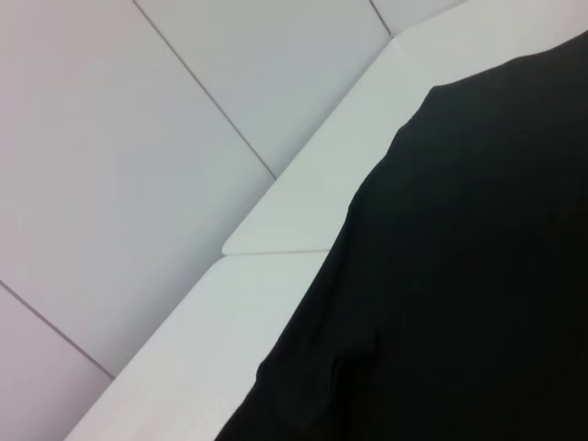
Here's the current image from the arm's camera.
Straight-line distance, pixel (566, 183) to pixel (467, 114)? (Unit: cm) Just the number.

21.9

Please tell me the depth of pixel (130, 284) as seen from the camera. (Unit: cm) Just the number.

81.0

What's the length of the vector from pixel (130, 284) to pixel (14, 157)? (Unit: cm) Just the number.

23.0

